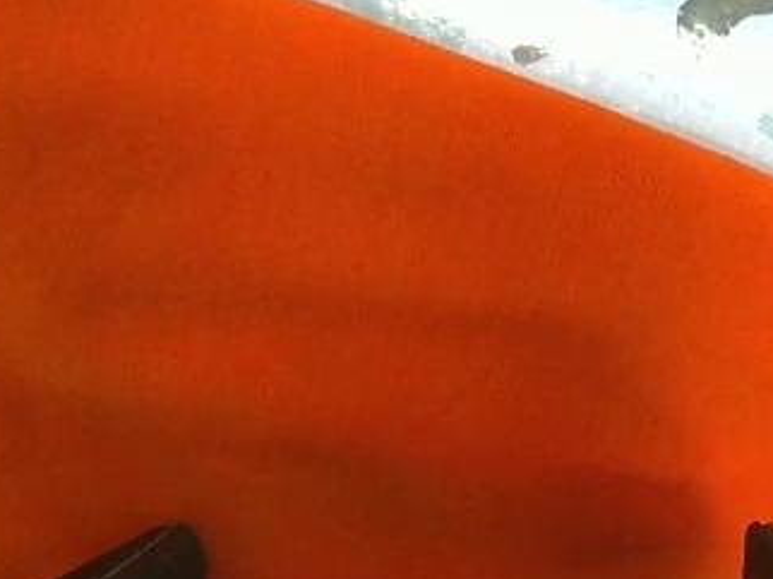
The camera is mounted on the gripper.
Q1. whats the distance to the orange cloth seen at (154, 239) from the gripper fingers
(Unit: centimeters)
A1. 6.5 cm

